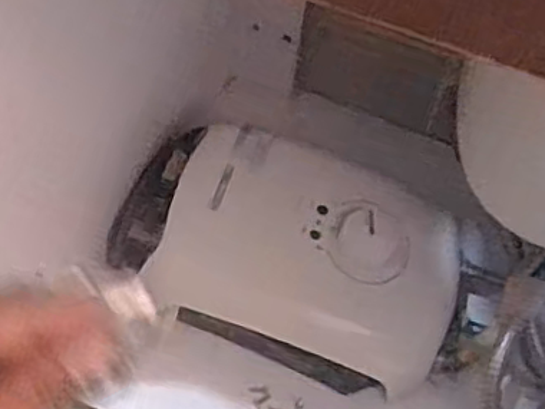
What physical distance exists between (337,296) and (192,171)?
0.485 feet

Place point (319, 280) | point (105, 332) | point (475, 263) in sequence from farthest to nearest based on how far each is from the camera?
1. point (475, 263)
2. point (319, 280)
3. point (105, 332)

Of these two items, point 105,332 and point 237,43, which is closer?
point 105,332

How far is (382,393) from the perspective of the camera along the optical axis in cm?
62.7

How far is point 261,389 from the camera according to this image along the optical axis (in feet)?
2.09

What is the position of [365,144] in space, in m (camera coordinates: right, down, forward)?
(0.086, -0.056, 0.748)

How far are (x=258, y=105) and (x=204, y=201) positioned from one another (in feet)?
0.60

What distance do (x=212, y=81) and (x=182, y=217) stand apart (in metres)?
0.19

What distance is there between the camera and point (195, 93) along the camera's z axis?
76.0cm

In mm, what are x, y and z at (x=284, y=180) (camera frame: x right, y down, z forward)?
(10, -19, 636)

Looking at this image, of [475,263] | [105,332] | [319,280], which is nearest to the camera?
[105,332]

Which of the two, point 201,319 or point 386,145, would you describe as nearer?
point 201,319

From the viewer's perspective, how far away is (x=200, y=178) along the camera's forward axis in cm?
62.3

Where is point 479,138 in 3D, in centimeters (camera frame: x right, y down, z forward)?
(13.6, -4.3, 53.0)

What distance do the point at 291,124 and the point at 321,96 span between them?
1.59 inches

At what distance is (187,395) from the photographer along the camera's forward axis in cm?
62.8

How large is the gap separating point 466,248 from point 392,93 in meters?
0.15

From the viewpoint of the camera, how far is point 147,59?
2.424 ft

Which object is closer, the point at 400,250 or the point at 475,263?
the point at 400,250

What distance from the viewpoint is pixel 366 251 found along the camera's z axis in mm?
618

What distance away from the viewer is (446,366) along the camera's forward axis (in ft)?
2.08

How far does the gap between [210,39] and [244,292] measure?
0.841 feet

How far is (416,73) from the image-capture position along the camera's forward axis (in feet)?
2.36
